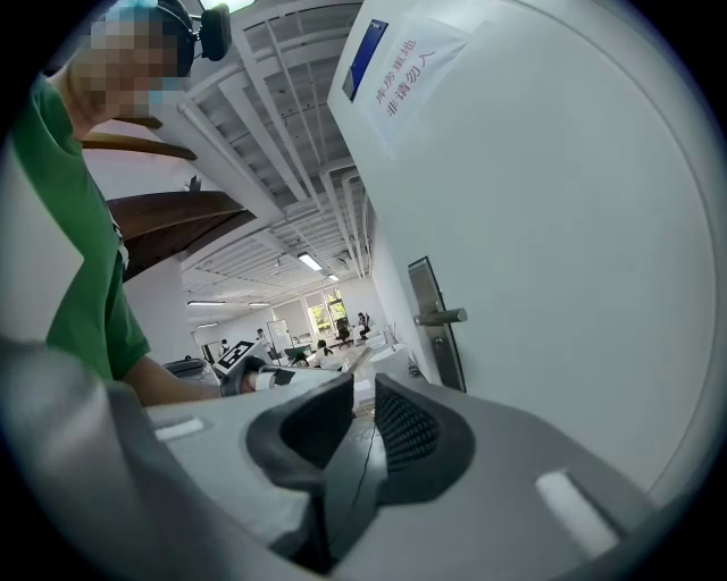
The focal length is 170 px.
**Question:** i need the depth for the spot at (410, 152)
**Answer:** approximately 11.5 in

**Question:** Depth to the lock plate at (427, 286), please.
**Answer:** approximately 14.0 in

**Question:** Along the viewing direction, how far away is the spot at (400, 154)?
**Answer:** approximately 12.5 in

